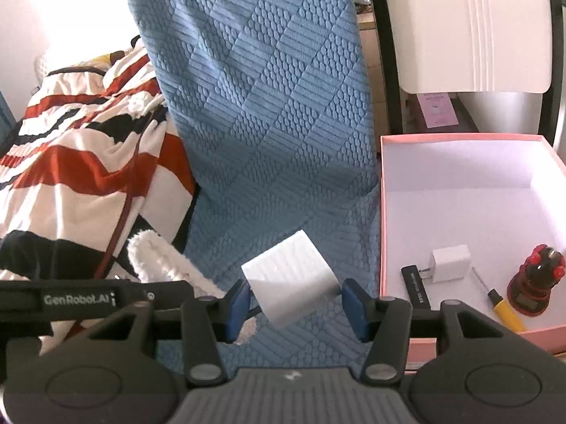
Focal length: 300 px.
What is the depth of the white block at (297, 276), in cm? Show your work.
Actual span ≈ 3.6 cm
Endpoints: (257, 301), (324, 260)
Span in pixels = √((324 − 257)² + (301 − 260)²) = 79 px
Distance from the camera = focal length × actual span ÷ span in pixels = 300 × 3.6 ÷ 79 = 13.7 cm
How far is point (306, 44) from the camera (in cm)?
39.4
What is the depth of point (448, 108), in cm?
113.5
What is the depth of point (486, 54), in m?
0.341
